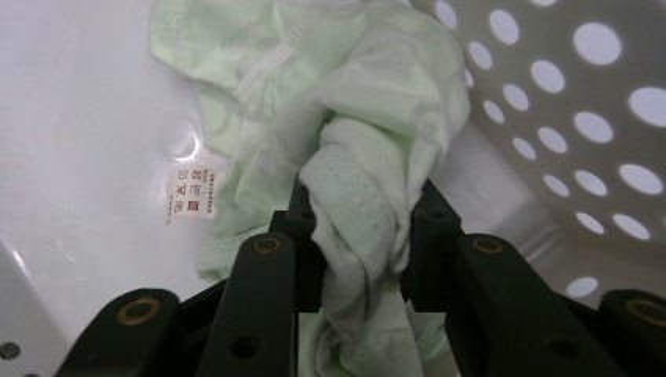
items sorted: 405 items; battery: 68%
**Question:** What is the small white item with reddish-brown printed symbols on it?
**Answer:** It is a care label attached to a piece of clothing.

**Question:** Say how far pixel [607, 307] is from the pale green garment at [369, 134].
**Answer:** 6.0 cm.

**Question:** Is pixel [101, 193] more remote from the camera than pixel [426, 151]?
**Answer:** Yes.

**Question:** Determine whether pixel [55, 46] is positioned farther from the camera than pixel [368, 88].
**Answer:** Yes.

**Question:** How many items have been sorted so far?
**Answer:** So far, 405 items have been sorted.

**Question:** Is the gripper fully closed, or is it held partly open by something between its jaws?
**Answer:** Partly open, gripping fabric

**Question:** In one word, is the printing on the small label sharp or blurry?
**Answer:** Blurry

